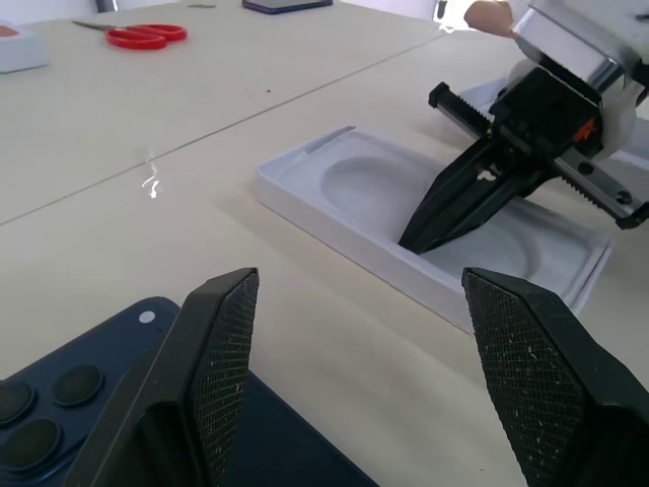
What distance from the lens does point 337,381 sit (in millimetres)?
159

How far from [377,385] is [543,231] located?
134 millimetres

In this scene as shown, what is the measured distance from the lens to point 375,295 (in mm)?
197

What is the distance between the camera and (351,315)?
187 mm

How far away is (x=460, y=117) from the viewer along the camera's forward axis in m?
0.221

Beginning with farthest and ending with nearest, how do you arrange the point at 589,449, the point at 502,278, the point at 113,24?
the point at 113,24 → the point at 502,278 → the point at 589,449

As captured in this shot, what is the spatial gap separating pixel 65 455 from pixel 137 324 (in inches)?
2.01

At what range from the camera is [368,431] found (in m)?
0.144

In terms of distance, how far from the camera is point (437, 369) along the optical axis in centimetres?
16.6

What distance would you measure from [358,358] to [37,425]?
114 millimetres

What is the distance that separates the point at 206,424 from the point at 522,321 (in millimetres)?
58

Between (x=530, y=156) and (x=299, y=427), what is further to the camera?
(x=530, y=156)

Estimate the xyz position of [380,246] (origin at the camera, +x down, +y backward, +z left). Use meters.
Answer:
(0.001, -0.193, -0.027)

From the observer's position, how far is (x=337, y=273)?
0.208 m

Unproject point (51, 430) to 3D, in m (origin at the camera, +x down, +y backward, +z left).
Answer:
(0.058, -0.123, 0.086)

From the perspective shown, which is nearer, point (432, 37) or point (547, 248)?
point (547, 248)

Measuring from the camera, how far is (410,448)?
140 mm

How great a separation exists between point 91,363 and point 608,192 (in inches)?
8.67

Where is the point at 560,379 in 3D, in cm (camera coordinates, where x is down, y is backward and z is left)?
(2.1, -6.2, -3.7)

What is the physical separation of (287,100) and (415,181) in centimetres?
18.0

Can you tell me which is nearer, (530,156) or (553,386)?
(553,386)

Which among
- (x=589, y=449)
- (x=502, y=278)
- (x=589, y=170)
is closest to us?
(x=589, y=449)

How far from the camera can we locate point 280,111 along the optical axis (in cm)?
35.7
